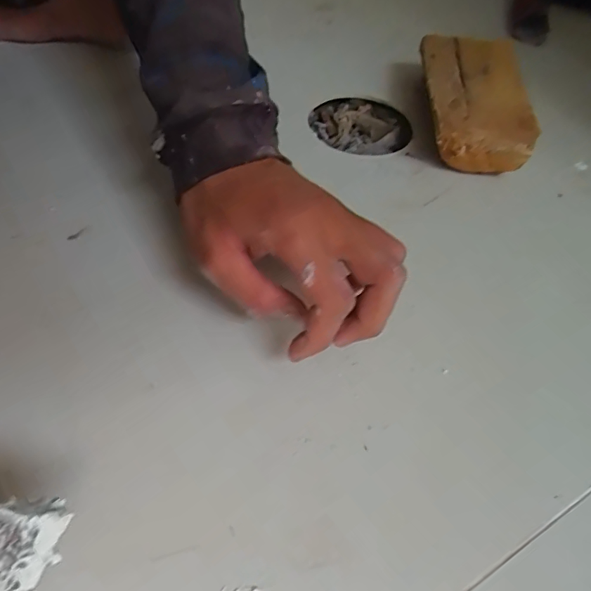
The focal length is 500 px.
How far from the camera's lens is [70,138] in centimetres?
39.1

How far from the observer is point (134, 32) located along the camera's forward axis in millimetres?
293

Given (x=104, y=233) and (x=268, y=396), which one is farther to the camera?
(x=104, y=233)

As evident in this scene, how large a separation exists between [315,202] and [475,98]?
22.1 centimetres

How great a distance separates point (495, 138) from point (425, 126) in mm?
98

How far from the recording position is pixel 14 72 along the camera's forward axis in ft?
1.469

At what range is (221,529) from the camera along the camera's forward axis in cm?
23.0

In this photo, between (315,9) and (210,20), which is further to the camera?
(315,9)

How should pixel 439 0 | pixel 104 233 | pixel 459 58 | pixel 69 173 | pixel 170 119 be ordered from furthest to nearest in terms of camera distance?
pixel 439 0 → pixel 459 58 → pixel 69 173 → pixel 104 233 → pixel 170 119

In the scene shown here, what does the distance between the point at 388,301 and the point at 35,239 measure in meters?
0.236

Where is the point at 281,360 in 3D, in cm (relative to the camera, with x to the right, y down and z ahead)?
(-0.8, 3.8, 28.8)

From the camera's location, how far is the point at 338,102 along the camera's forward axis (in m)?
0.483

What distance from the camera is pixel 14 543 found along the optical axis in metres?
0.168

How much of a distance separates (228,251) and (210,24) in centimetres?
12.8

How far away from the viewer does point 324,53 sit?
1.036 m

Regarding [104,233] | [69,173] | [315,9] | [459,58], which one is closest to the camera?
[104,233]

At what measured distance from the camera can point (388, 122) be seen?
0.462 metres

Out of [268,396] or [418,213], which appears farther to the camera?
[418,213]

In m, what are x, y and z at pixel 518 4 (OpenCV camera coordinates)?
(0.267, -0.348, 0.599)

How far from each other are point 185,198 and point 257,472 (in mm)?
146

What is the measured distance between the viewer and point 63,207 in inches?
13.92

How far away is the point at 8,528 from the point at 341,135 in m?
0.407

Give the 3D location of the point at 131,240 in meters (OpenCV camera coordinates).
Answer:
(-0.108, -0.036, 0.330)
